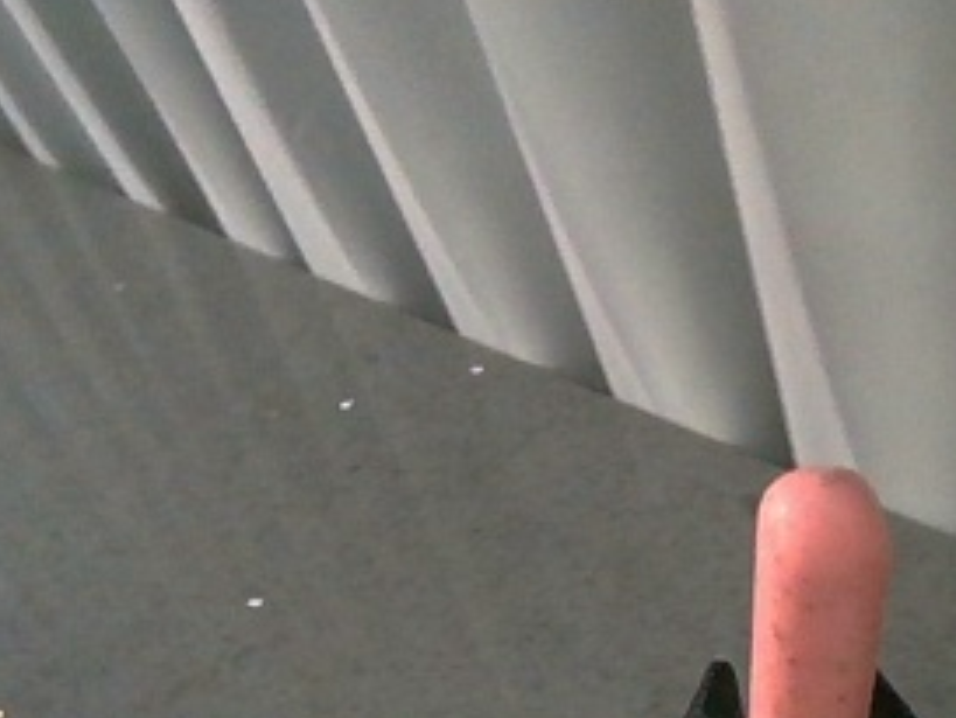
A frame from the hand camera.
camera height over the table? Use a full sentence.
The lens's height over the table is 0.426m.

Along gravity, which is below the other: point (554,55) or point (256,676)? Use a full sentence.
The one that's lower is point (256,676).

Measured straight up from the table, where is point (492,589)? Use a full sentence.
Measured up from the table, point (492,589) is at 0.000m.

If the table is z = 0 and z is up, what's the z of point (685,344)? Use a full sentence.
Measured up from the table, point (685,344) is at 0.056m.

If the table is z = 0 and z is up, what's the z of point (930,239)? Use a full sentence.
Point (930,239) is 0.147m above the table.

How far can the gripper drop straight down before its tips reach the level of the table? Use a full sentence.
The fingertips are 0.347m off the table.

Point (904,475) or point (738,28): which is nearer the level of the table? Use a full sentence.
The one that's lower is point (904,475).

